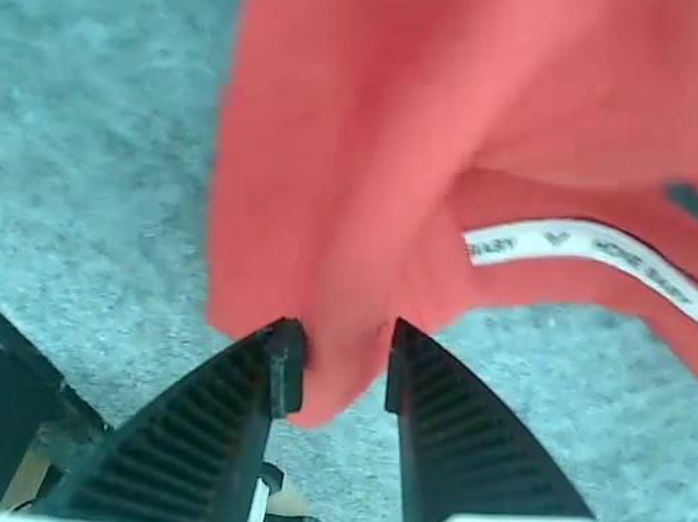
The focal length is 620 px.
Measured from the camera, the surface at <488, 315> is 0.176 metres away.
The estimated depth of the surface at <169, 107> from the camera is 0.137 metres.
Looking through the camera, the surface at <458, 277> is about 0.156 metres away.
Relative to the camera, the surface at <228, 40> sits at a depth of 0.125 metres.
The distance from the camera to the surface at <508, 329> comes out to 0.180 metres.
